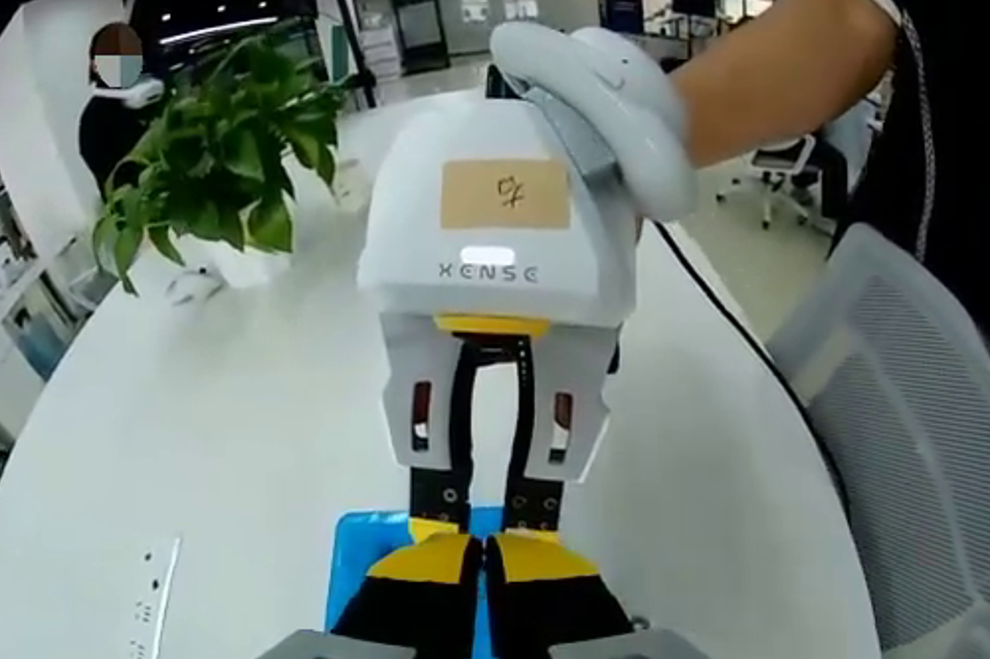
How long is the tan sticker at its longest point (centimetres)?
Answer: It comes to about 2.5 centimetres.
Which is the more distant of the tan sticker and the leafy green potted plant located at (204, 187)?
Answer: the leafy green potted plant
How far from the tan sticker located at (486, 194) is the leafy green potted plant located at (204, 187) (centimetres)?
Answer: It comes to 48.1 centimetres.
